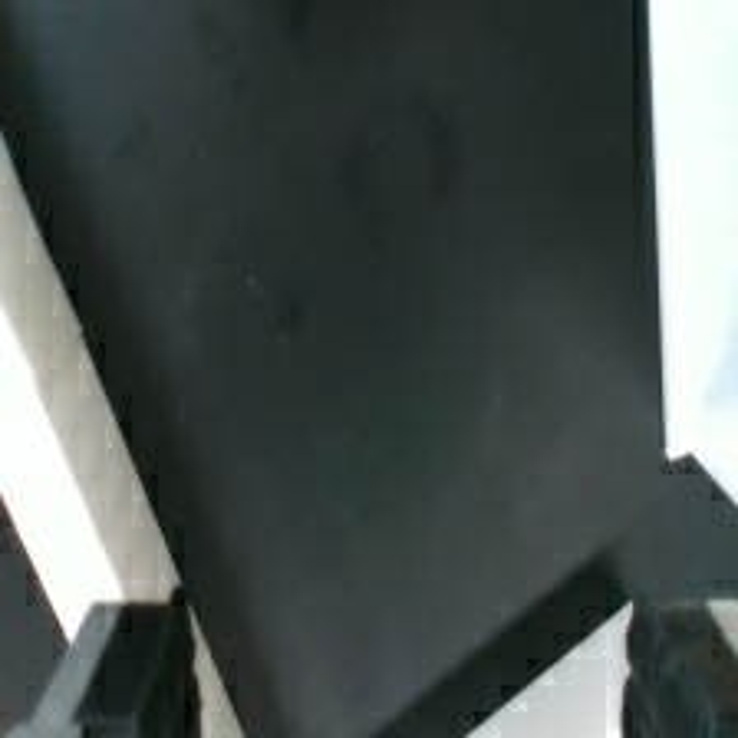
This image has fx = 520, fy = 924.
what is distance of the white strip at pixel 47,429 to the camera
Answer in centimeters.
15.3 cm
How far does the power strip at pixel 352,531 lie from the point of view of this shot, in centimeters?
There isn't a power strip in this view.
